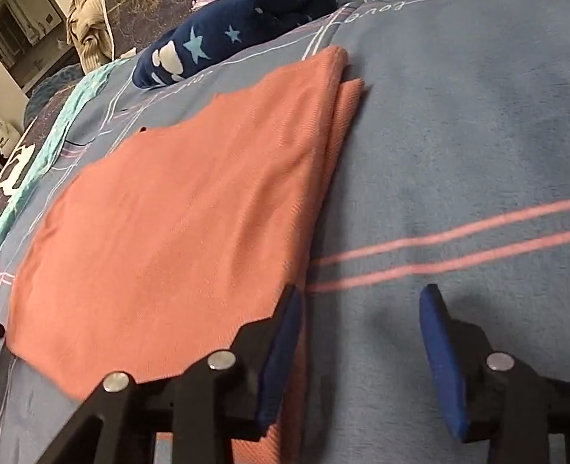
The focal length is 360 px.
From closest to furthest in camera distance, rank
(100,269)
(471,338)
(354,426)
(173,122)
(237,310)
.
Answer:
(471,338) → (354,426) → (237,310) → (100,269) → (173,122)

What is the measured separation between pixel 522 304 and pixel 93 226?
0.322 meters

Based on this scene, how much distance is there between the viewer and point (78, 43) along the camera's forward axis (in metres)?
1.233

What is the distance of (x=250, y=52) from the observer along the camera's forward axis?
39.5cm

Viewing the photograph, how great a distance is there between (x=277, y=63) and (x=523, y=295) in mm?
307

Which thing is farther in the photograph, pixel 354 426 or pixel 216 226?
pixel 216 226

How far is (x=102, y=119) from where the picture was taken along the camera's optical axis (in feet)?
2.405

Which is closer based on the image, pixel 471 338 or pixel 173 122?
pixel 471 338

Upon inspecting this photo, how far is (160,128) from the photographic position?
1.268 ft

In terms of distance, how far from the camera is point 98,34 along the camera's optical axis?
3.999 ft

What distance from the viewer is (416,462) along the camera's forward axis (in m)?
0.097

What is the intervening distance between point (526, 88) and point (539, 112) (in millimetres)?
22

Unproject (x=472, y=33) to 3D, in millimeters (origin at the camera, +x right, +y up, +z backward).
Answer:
(123, 137, -195)

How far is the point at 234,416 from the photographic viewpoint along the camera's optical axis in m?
0.073

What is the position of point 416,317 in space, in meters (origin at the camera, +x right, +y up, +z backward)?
(0.048, -0.033, -0.125)

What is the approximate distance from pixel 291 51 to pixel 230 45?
0.153 meters

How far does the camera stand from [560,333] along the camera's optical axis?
87 millimetres

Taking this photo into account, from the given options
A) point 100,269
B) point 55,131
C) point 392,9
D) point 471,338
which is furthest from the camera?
point 55,131

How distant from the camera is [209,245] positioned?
0.189 m

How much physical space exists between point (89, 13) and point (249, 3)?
4.187 ft

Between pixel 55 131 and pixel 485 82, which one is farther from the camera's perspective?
pixel 55 131

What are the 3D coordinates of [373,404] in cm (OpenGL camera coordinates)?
(2.9, -6.3, -11.7)

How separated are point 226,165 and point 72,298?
169mm
